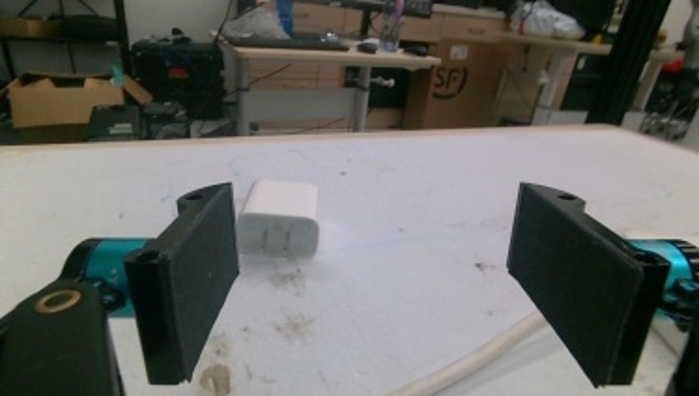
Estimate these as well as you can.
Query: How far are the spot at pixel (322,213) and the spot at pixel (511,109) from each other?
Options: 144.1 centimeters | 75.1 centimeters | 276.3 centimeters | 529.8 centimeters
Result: 276.3 centimeters
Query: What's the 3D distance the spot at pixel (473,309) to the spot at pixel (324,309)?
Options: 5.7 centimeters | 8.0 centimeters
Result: 8.0 centimeters
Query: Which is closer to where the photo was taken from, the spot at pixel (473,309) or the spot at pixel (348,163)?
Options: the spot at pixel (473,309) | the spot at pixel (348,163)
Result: the spot at pixel (473,309)
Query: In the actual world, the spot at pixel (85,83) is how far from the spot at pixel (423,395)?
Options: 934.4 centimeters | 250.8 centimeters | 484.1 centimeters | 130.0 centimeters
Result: 250.8 centimeters
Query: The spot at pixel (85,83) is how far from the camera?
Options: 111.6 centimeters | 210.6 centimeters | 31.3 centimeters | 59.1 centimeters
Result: 210.6 centimeters
